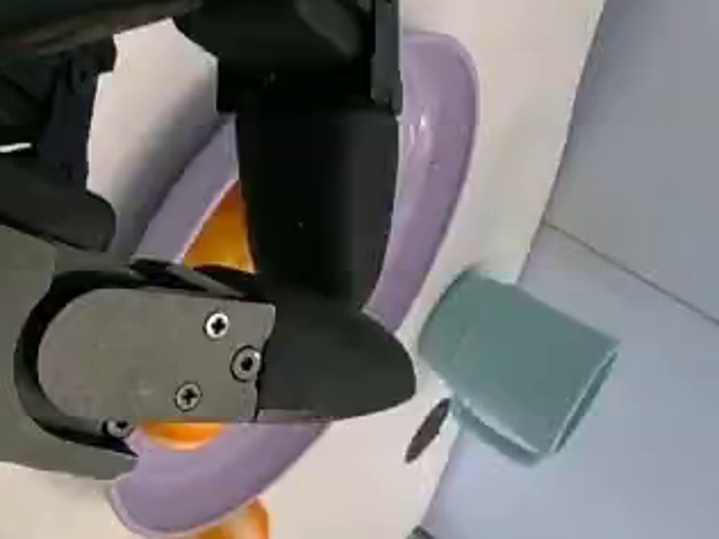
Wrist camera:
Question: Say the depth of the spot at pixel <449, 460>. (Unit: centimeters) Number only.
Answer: 82.4

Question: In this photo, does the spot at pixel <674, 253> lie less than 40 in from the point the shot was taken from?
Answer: Yes.

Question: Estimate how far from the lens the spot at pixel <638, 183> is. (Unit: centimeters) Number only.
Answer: 56.3

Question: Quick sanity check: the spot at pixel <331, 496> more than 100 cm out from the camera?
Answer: No.

